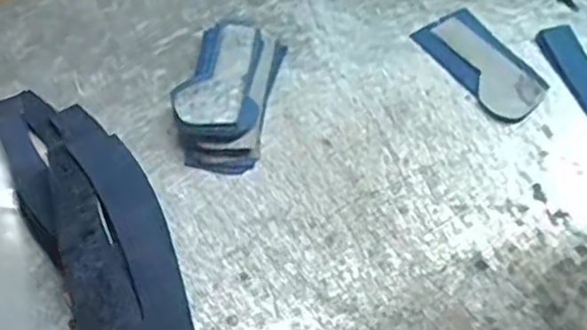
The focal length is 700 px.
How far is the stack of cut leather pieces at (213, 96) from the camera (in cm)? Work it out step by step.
Edge pixels: (242, 21), (202, 169)
Actual size: about 14.3 cm
Size in the image = sqrt((242 - 202)^2 + (169 - 21)^2) = 153 px
Depth = focal length * actual size / size in the image = 700 * 14.3 / 153 = 65.4 cm
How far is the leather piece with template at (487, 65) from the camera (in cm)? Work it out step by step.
Edge pixels: (436, 21), (531, 112)
Actual size: about 12.8 cm
Size in the image = sqrt((531 - 436)^2 + (112 - 21)^2) = 132 px
Depth = focal length * actual size / size in the image = 700 * 12.8 / 132 = 67.9 cm
